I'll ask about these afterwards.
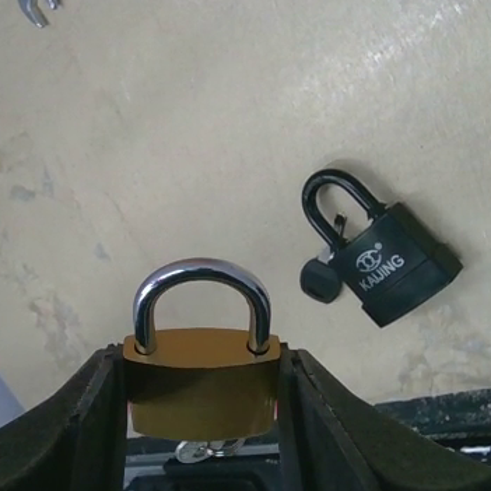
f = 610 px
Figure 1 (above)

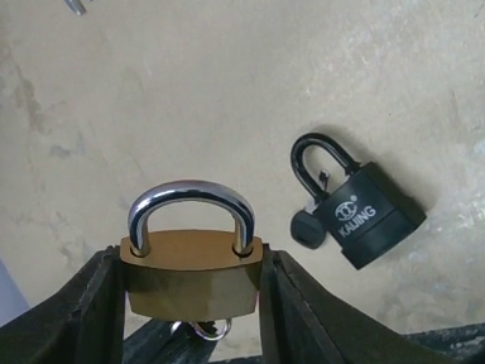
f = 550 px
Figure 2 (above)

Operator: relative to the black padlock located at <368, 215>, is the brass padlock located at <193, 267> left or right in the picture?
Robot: left
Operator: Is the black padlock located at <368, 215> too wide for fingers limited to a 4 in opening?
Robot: no
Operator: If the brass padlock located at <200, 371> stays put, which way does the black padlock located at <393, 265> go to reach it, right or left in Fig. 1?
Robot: left
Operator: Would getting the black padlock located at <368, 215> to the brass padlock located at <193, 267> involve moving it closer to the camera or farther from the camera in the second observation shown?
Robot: closer
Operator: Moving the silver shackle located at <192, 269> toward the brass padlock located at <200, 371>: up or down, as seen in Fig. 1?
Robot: down
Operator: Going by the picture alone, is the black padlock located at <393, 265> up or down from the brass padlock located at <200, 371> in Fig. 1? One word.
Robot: up
